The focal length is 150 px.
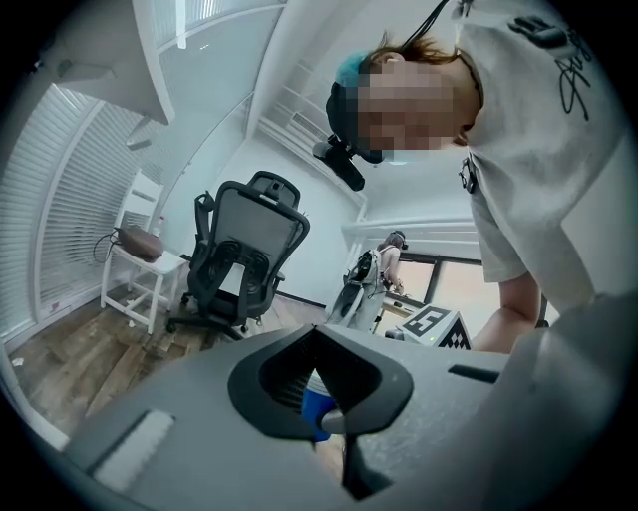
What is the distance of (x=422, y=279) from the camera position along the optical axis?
2.375 meters

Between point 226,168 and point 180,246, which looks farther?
point 226,168

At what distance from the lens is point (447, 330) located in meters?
0.119

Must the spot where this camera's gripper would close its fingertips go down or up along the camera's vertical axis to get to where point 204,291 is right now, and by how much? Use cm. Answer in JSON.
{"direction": "down", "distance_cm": 15.3}

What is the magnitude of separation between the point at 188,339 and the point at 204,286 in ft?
1.539

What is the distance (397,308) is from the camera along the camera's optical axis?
1.556 m

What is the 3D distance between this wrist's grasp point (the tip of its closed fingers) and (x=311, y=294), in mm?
3368

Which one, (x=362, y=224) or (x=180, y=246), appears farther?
(x=362, y=224)

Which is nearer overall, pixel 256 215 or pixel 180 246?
pixel 256 215

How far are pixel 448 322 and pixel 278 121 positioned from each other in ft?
11.757

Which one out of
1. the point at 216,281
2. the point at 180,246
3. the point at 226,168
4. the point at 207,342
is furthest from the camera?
the point at 226,168

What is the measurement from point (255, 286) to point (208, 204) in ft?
3.544

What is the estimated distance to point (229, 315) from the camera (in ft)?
2.229

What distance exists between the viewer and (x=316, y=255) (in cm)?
334.4

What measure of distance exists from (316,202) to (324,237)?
0.810m

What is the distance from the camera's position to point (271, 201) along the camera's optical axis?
0.680 meters

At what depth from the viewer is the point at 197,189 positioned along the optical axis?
154.3 centimetres

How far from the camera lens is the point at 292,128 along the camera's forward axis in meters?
2.270

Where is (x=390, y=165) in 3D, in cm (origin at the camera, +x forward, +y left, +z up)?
(275.7, -150.9, 179.8)

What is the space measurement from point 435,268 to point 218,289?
9.796ft

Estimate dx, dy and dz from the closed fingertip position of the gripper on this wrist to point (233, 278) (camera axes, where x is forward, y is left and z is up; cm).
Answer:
(55.7, 42.0, -8.6)

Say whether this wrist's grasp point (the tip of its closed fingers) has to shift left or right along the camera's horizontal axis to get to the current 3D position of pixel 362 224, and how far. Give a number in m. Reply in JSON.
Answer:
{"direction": "right", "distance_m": 0.924}

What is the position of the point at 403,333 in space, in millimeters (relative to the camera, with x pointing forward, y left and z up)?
(159, -105, -104)

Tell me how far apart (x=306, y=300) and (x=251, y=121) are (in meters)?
3.590

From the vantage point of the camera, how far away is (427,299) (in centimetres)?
213.5

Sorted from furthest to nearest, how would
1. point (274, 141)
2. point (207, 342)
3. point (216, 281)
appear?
1. point (274, 141)
2. point (207, 342)
3. point (216, 281)

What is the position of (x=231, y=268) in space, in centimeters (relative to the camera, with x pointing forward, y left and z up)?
(66.6, 42.0, -9.1)
